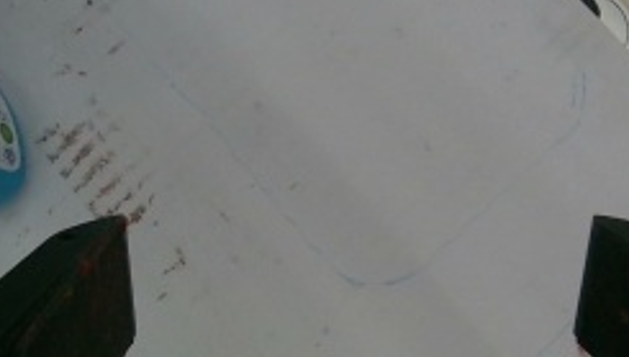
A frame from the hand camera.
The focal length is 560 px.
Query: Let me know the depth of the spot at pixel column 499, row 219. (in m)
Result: 0.308 m.
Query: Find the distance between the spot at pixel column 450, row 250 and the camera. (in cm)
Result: 30.3 cm.
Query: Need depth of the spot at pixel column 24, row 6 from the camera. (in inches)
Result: 12.7 in.
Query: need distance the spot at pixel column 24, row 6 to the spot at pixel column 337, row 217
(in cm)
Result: 21.7 cm.
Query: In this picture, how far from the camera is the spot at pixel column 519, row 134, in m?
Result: 0.319 m.
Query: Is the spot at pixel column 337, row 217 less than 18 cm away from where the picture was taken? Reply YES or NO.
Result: NO.
